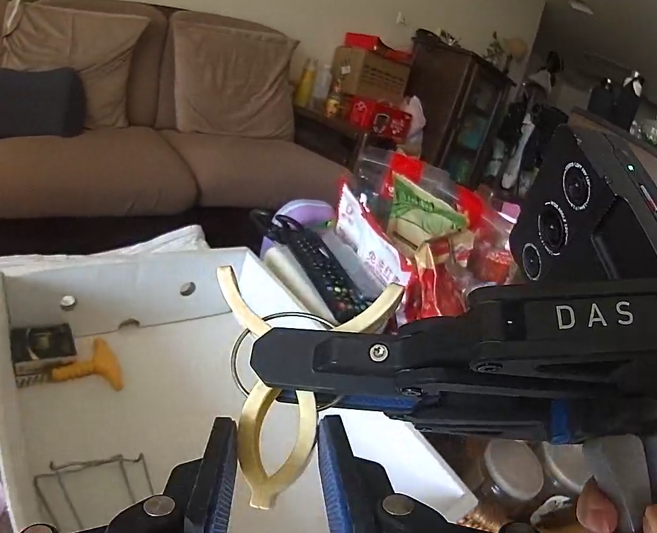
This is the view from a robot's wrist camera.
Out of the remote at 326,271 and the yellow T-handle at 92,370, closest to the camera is the yellow T-handle.
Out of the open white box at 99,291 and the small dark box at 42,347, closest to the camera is the small dark box.
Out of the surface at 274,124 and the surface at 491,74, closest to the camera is the surface at 274,124.
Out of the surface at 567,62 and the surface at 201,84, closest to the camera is the surface at 201,84.
